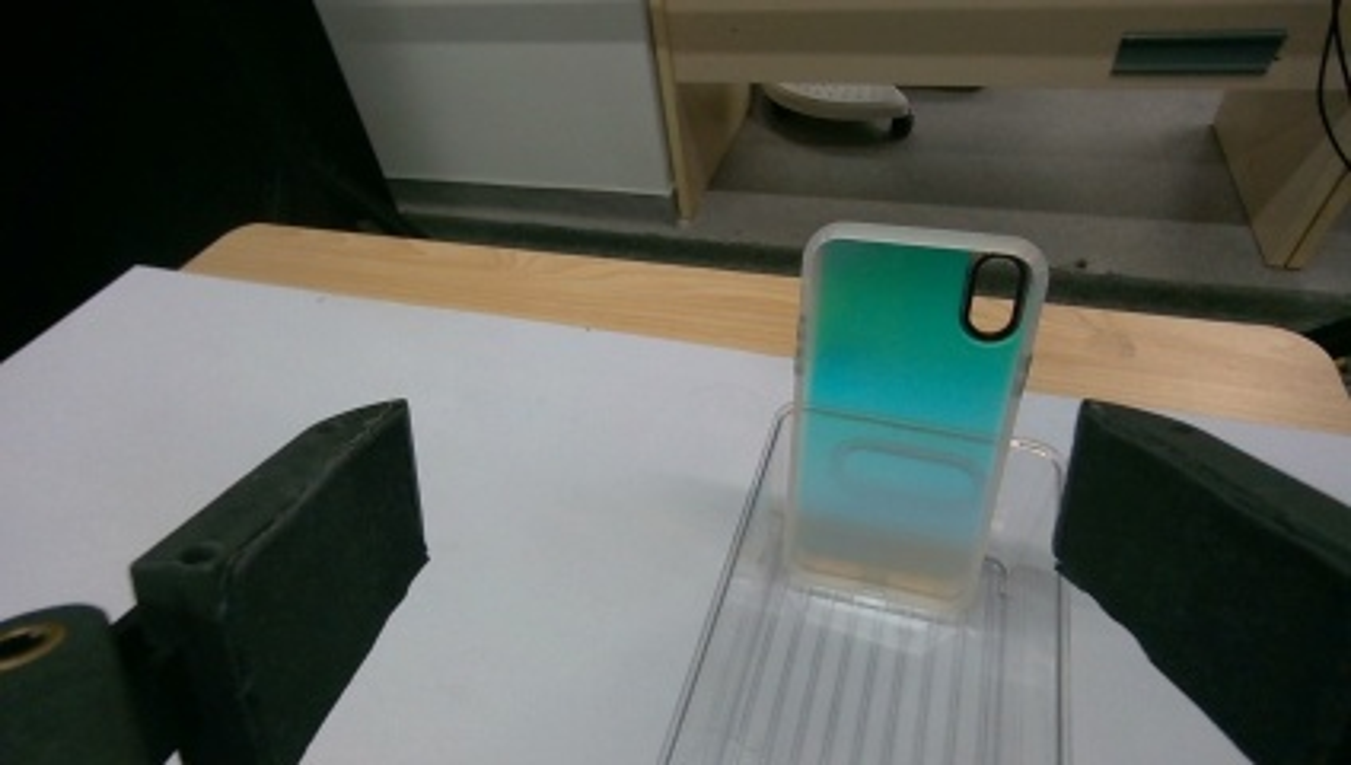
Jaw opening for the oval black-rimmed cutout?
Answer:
around 0.017 meters
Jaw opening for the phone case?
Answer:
around 0.071 meters
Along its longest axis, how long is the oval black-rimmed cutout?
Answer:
around 0.027 meters
